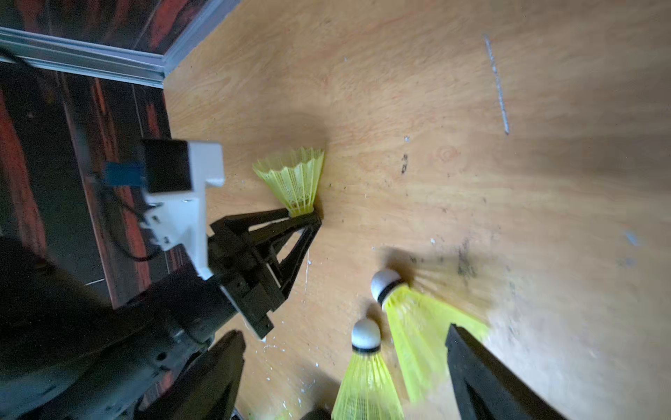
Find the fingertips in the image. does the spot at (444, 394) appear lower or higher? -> lower
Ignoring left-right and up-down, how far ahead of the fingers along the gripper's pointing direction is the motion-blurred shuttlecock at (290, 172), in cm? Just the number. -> 13.9
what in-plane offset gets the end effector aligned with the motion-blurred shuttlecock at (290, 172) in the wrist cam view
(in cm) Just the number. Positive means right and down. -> (-4.4, -2.1)
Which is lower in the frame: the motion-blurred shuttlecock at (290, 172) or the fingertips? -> the fingertips
